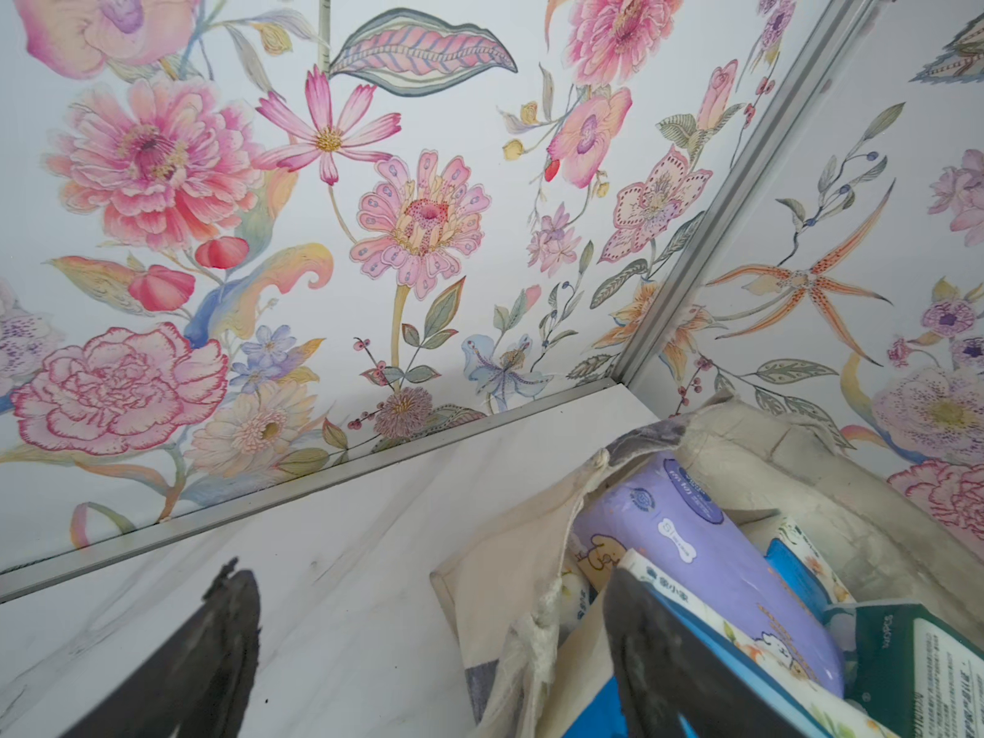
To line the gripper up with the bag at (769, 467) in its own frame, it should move 0.239 meters right and 0.110 meters down.
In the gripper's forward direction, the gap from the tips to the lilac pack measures 0.103 meters.
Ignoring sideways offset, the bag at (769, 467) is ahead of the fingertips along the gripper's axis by 0.168 meters.
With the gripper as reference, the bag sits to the right.
